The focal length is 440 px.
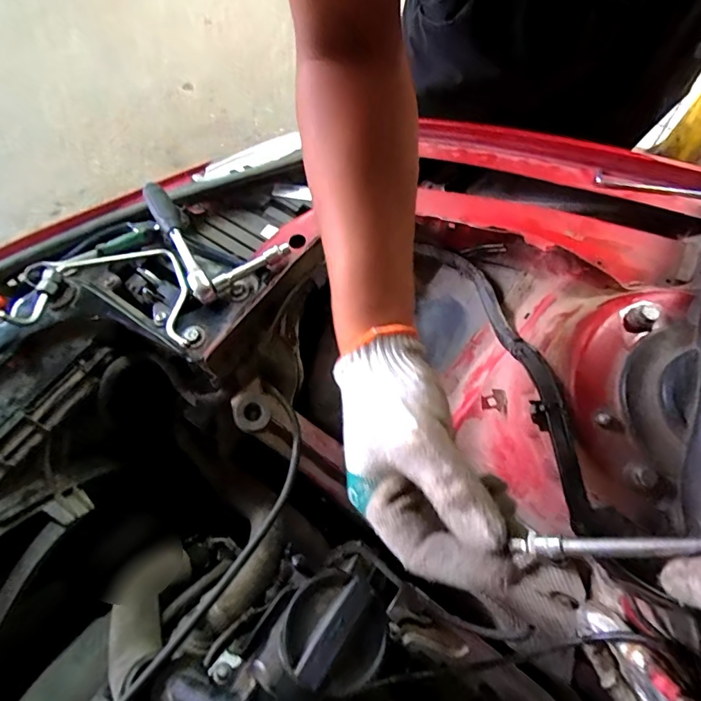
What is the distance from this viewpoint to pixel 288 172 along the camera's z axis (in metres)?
0.597

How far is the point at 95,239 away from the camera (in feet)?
1.775

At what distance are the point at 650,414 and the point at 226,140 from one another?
150.0cm

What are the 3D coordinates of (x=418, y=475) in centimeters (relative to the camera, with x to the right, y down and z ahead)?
(3.8, 6.9, 24.4)

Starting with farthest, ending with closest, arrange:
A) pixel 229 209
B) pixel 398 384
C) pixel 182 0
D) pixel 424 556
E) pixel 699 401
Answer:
pixel 182 0 > pixel 229 209 > pixel 699 401 > pixel 398 384 > pixel 424 556

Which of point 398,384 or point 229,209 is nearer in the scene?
point 398,384

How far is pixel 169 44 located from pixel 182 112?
0.957 ft

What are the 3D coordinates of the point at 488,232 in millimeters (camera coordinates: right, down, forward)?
(140, -119, 449)

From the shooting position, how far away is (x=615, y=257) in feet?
1.402

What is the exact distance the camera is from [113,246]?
529 millimetres

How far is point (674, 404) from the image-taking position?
321 millimetres

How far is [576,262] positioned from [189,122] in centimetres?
143.7

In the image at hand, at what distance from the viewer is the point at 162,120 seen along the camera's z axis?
142.2 centimetres

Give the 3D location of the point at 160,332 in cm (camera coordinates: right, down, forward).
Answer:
(-20.4, -2.0, 46.9)

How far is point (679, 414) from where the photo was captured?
319 millimetres

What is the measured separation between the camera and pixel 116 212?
0.570 meters

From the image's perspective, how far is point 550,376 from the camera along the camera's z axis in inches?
14.27

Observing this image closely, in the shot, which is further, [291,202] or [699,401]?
[291,202]

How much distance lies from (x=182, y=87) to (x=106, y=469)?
4.572 ft

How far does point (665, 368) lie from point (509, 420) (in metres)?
0.126

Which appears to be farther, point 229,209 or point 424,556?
point 229,209

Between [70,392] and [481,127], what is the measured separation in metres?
0.557

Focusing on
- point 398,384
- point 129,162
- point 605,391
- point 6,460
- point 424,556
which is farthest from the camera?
point 129,162
